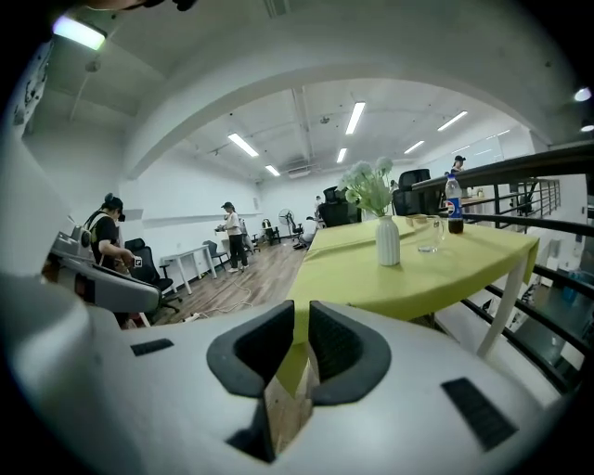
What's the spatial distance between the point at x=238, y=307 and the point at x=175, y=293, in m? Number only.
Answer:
1.79
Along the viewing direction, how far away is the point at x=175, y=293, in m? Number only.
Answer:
2.06
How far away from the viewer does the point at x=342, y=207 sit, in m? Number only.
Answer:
1.41
